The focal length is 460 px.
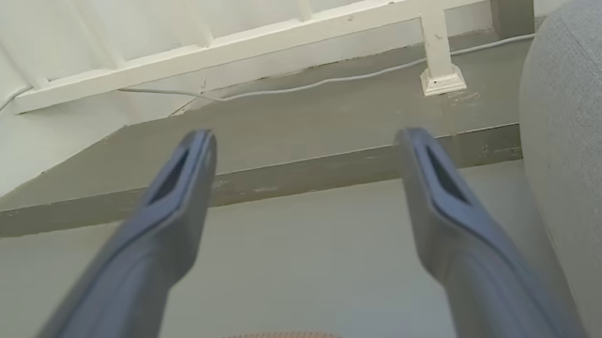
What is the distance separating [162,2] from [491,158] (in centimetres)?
78.6

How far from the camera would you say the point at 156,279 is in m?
0.081

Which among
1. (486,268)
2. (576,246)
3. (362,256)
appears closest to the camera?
(486,268)

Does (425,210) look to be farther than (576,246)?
No

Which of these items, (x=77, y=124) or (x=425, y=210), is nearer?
(x=425, y=210)

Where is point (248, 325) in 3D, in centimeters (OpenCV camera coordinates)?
(-7.4, 21.8, 67.7)

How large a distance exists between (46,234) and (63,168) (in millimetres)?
146

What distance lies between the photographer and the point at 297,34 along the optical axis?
778mm

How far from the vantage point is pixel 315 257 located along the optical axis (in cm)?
73.0

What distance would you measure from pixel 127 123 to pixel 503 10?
2.905 ft

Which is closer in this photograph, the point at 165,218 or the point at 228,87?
the point at 165,218

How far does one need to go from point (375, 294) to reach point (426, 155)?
22.97 inches

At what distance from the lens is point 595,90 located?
0.361 metres

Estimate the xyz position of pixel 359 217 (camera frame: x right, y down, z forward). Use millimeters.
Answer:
(94, 76, 758)

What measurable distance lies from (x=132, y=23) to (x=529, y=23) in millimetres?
895

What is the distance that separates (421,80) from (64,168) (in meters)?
0.801

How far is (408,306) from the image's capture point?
0.624 metres

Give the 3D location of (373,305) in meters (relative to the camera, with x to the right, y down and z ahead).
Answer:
(0.096, 0.180, 0.641)

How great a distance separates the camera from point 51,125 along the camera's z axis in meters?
1.010

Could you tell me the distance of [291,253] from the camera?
0.749 m

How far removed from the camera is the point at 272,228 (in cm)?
80.1

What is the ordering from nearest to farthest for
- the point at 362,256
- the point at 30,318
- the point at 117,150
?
1. the point at 362,256
2. the point at 30,318
3. the point at 117,150

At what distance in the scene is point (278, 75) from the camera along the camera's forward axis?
3.635ft
